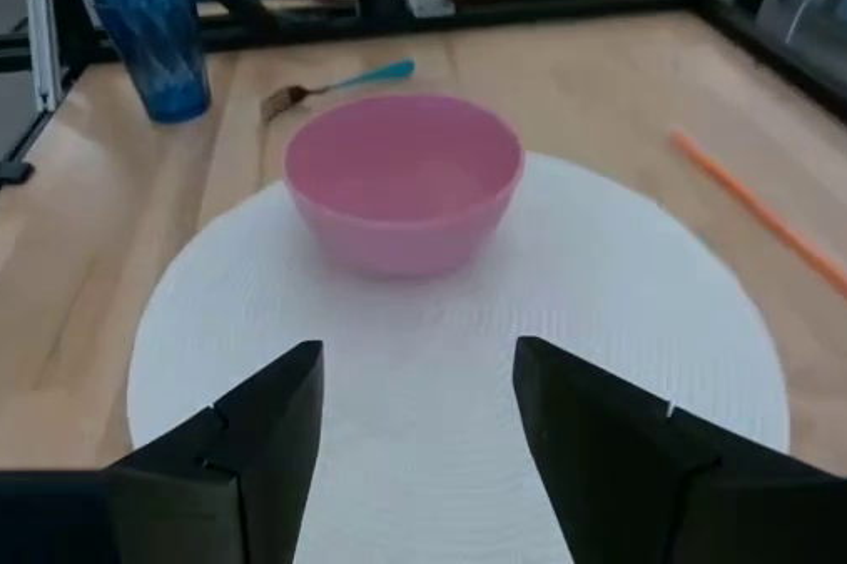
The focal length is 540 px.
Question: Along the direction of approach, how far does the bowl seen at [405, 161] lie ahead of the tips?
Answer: About 30.6 cm

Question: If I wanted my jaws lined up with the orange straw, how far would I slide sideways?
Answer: Right 28.0 cm

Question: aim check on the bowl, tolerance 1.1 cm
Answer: No

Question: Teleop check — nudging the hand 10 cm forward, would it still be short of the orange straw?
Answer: Yes

